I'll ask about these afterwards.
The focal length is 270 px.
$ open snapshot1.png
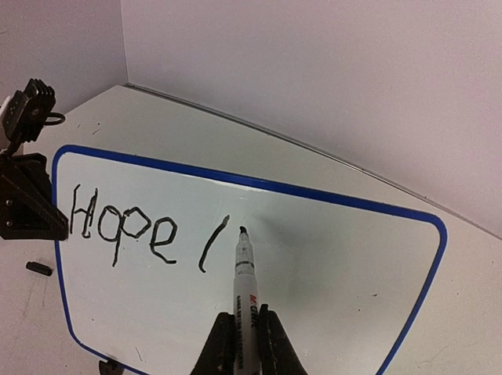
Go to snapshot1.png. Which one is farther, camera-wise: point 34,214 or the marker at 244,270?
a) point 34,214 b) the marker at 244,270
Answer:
a)
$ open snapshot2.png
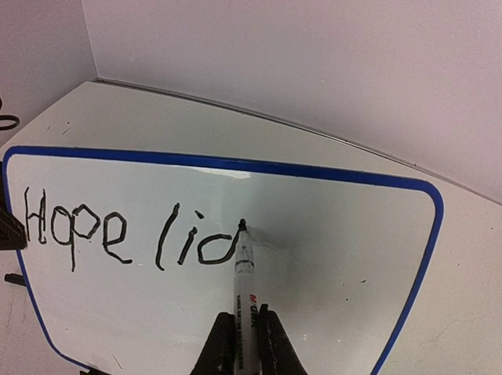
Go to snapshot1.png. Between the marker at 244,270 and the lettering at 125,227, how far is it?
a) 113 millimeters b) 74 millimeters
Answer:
a)
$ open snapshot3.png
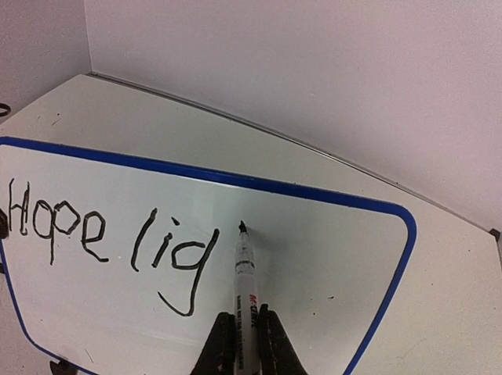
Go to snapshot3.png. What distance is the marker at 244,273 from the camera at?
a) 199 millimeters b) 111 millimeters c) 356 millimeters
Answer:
b)
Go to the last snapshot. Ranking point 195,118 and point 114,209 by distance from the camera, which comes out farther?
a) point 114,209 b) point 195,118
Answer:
b)
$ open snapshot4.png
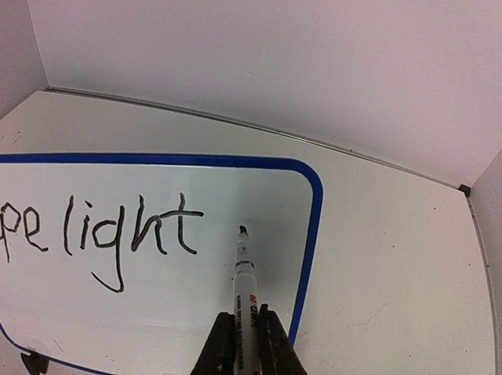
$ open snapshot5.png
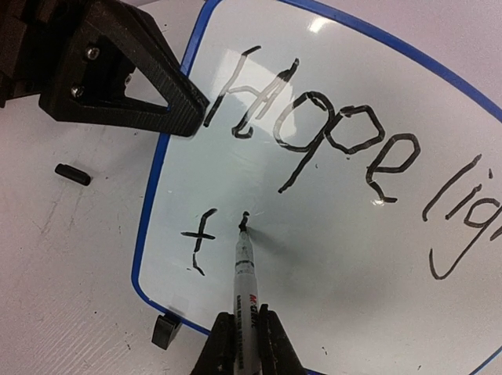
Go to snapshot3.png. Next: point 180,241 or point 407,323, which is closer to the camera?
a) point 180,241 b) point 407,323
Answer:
a)
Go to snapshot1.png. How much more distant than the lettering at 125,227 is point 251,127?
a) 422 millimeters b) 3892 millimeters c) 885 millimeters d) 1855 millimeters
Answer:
a)
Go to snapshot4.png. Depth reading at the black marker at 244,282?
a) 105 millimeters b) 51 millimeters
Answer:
a)
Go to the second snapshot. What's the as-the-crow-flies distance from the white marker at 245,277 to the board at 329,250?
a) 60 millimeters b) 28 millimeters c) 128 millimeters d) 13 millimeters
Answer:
a)
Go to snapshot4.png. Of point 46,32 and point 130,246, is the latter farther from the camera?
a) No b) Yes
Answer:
a)
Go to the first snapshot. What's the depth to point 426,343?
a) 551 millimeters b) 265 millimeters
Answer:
b)
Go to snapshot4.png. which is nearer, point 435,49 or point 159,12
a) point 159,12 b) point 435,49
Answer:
b)
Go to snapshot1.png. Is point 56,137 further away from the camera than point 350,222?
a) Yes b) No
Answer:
a)
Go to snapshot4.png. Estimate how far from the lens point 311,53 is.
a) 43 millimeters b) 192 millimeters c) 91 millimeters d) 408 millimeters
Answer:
d)
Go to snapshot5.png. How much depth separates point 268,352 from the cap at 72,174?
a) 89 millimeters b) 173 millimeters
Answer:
b)
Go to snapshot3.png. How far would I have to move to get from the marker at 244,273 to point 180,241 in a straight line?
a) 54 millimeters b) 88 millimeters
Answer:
a)
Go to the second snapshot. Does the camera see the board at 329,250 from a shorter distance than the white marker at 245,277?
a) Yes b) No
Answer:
b)
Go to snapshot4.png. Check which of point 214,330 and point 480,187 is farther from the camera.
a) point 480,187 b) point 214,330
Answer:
a)
